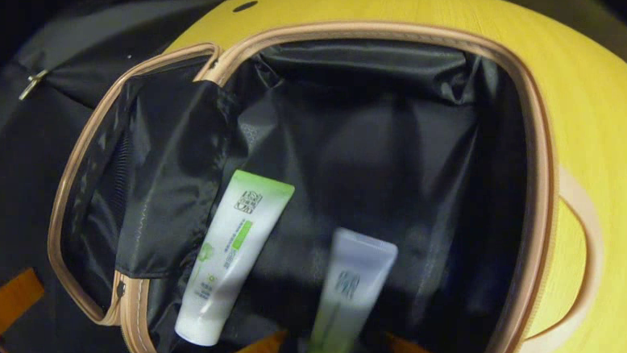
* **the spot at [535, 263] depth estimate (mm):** 70
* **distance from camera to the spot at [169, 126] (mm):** 165
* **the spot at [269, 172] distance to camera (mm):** 197
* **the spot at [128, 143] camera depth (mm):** 214
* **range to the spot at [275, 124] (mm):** 220
